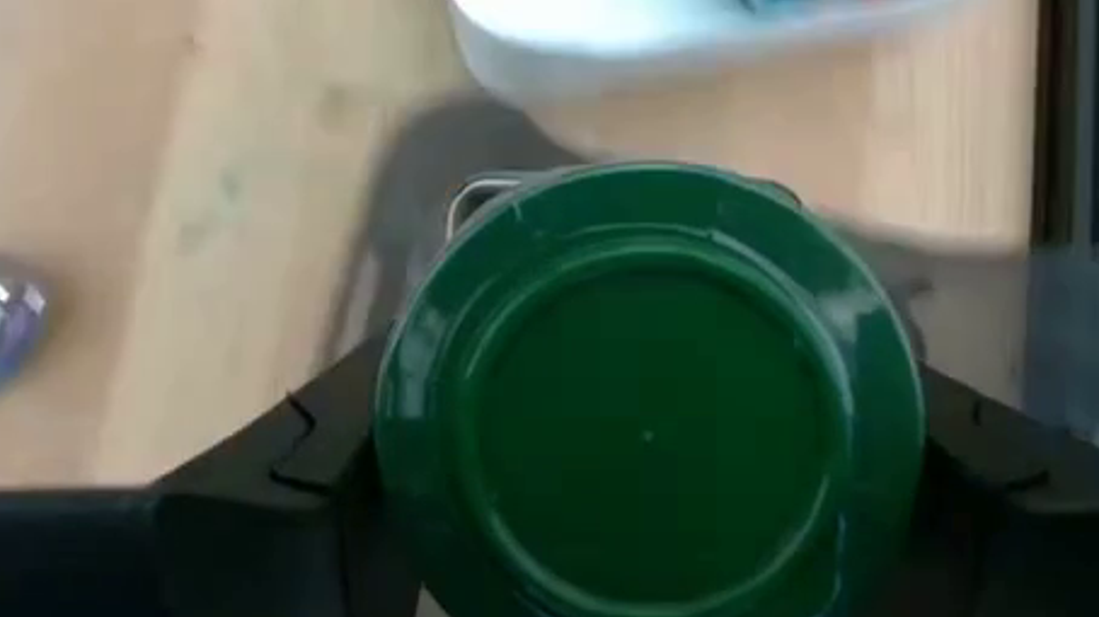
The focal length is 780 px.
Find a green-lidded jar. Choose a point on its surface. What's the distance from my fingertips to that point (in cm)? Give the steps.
Where the fingertips would meet: at (602, 330), depth ≈ 10.9 cm
Green-lidded jar: at (654, 422), depth ≈ 6.2 cm
Forward = object depth - fingertip depth = 6.2 - 10.9 = -4.7 cm
Right of the fingertips ≈ 0.0 cm
Down from the fingertips ≈ -0.1 cm
Total distance = sqrt(forward^2 + right^2 + down^2) = sqrt((-4.7)^2 + 0.0^2 + (-0.1)^2) = 4.7 cm
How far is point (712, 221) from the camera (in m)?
0.067
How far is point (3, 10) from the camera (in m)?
0.257
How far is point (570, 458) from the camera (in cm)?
6.2
